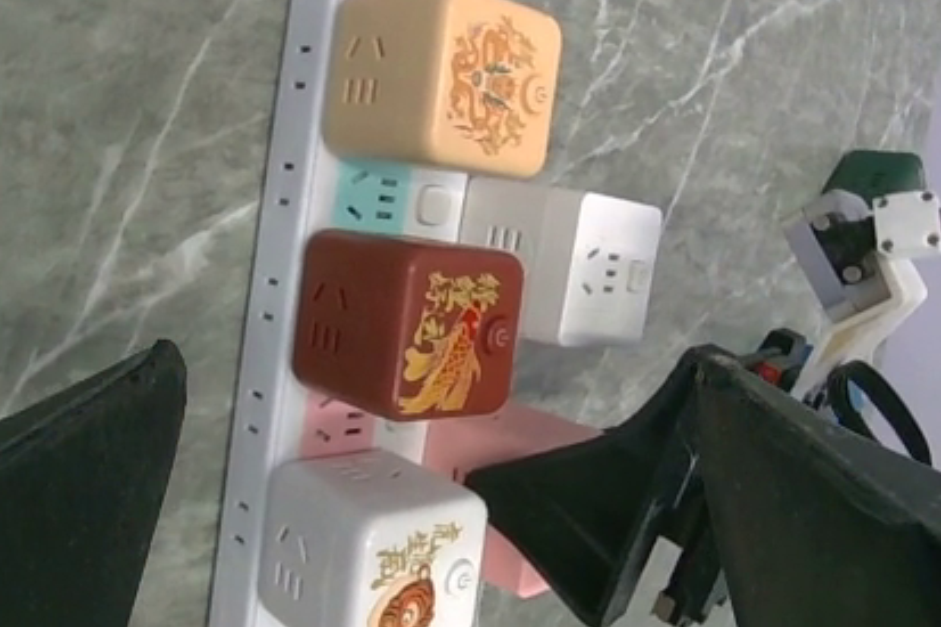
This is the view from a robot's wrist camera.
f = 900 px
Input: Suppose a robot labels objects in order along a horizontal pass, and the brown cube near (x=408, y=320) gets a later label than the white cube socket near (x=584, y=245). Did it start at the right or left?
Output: Right
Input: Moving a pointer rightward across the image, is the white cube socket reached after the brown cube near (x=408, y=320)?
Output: Yes
